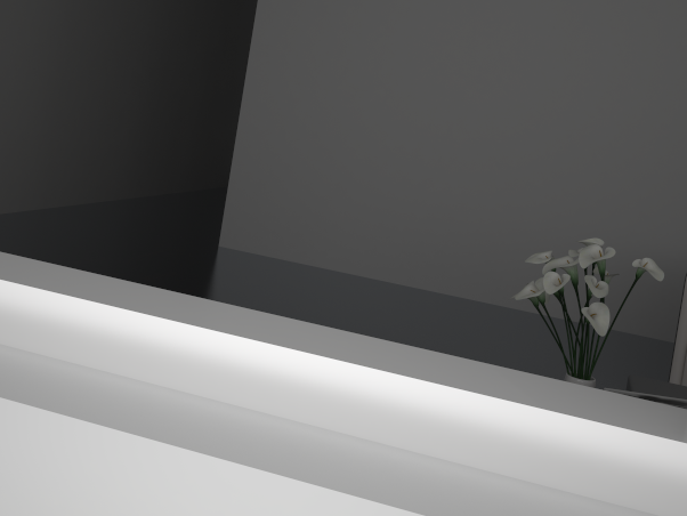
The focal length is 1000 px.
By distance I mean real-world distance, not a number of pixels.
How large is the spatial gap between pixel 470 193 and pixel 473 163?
7.5 inches

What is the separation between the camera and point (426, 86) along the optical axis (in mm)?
6515

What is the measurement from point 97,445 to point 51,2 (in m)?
6.10

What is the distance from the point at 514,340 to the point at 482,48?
6.39 ft

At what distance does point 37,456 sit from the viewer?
1.33 m

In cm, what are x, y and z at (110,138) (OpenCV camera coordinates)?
(-190, -96, 808)

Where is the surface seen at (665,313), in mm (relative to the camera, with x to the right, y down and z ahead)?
(1958, 323, 6304)

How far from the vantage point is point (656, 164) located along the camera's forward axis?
245 inches

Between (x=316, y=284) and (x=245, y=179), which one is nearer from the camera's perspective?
(x=316, y=284)

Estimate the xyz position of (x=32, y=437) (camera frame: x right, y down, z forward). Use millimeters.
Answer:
(-401, 229, 1333)

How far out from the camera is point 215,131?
1020 centimetres

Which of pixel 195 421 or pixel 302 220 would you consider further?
pixel 302 220

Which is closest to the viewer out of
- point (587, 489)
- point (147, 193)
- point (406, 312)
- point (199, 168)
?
point (587, 489)

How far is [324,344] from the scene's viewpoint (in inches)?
36.6

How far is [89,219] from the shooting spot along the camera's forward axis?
7209 millimetres

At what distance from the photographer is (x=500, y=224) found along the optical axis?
650 centimetres

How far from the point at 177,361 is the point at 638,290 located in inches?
227

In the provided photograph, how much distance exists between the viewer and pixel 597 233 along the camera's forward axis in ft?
20.8

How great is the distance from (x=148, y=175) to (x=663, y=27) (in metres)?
4.71

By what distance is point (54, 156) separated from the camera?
7.32m

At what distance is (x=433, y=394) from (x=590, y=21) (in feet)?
18.9

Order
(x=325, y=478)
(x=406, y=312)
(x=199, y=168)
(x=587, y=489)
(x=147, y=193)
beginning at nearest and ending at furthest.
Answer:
(x=325, y=478), (x=587, y=489), (x=406, y=312), (x=147, y=193), (x=199, y=168)
